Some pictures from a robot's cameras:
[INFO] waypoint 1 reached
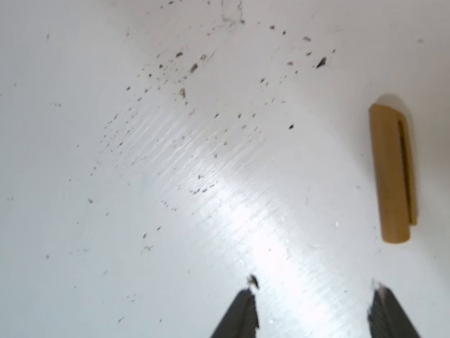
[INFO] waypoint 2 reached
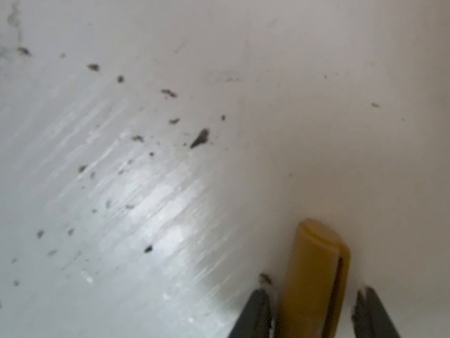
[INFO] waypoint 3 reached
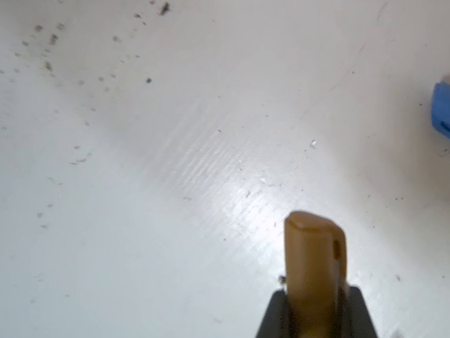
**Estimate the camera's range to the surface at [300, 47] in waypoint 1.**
Estimated at 15.3 cm.

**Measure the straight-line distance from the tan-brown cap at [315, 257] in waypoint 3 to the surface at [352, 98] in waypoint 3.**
About 7.4 cm.

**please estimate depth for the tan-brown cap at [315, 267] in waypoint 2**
The camera is 8.6 cm from the tan-brown cap at [315, 267] in waypoint 2.

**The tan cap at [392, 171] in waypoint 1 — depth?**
It's about 13.9 cm away.

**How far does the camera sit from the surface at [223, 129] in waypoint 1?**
Estimated at 17.7 cm.

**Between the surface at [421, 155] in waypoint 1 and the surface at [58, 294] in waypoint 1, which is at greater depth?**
The surface at [58, 294] in waypoint 1, by depth.

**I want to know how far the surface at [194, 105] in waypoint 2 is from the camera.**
About 8.8 cm from the camera.

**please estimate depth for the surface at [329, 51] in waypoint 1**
14.7 cm from the camera.

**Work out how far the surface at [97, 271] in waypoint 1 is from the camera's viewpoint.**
Its depth is about 22.5 cm.

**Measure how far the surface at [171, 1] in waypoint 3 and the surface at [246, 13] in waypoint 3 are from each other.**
About 3.8 cm.

